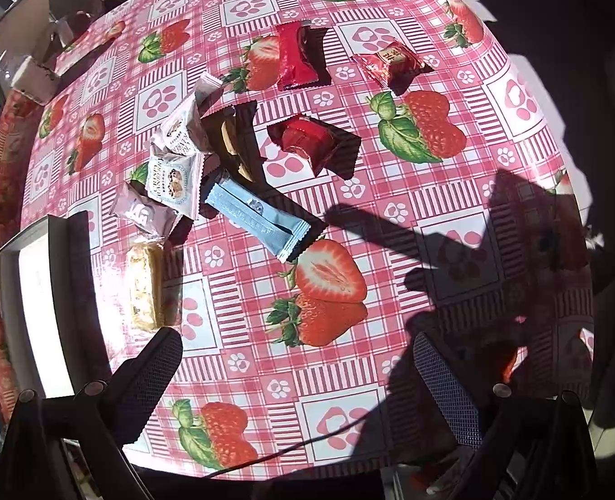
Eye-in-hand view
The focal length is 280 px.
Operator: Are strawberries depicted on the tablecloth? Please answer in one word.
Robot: Yes
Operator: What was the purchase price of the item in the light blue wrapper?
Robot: The price of the item in the light blue wrapper cannot be determined from the photo.
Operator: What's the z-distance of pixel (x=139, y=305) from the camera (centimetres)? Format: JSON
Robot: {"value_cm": 22.8}
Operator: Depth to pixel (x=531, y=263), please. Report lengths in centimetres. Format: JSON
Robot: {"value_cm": 20.7}
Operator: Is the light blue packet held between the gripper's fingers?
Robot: No, the light blue packet is lying on the tablecloth.
